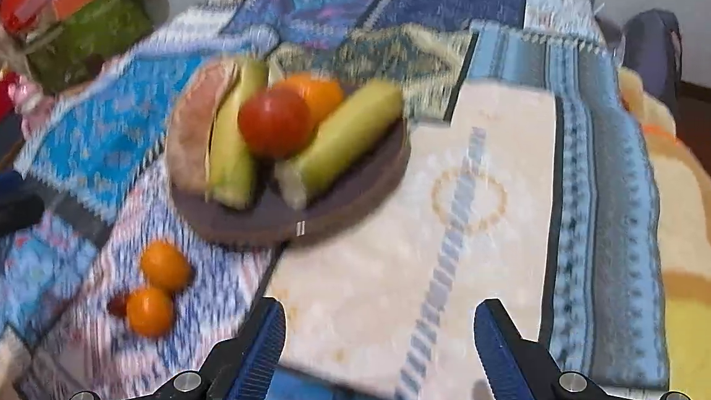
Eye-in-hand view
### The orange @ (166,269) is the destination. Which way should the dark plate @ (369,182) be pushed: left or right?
left

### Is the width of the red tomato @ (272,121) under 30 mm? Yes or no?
no

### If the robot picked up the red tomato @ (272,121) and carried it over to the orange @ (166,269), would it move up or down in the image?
down

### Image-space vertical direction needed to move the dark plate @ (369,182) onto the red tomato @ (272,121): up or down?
up

